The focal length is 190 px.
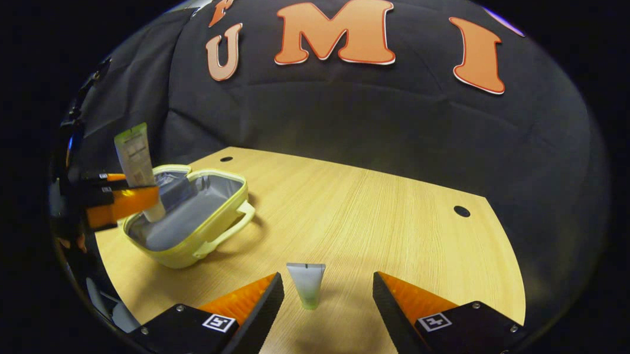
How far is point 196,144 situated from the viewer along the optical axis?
2.722 feet

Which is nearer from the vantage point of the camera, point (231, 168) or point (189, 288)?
point (189, 288)

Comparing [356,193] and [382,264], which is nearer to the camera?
[382,264]

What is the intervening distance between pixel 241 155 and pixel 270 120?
0.678ft

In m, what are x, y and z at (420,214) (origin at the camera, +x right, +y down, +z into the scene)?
(0.251, 0.091, 0.406)

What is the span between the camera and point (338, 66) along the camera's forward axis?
1.547ft

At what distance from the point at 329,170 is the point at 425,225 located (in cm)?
34.6

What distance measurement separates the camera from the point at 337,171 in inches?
23.73

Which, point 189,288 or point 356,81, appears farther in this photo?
point 356,81

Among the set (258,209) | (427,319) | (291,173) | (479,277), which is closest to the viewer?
(427,319)

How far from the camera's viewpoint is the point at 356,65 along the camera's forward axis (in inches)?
17.67

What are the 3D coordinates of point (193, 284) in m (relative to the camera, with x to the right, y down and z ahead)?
(-0.208, 0.189, 0.226)

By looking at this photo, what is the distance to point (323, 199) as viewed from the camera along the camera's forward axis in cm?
47.4

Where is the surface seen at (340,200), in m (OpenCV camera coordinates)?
(0.064, 0.064, 0.468)

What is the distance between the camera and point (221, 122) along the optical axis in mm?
775

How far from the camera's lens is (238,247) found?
1.038ft

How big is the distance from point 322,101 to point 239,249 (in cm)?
50.2

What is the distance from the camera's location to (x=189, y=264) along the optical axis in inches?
9.80

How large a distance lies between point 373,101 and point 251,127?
0.467 m

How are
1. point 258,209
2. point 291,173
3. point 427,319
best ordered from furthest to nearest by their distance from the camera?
point 291,173 → point 258,209 → point 427,319

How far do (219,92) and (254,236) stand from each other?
693mm

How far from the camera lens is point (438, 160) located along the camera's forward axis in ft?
1.665

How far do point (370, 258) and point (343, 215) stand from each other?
0.138 metres
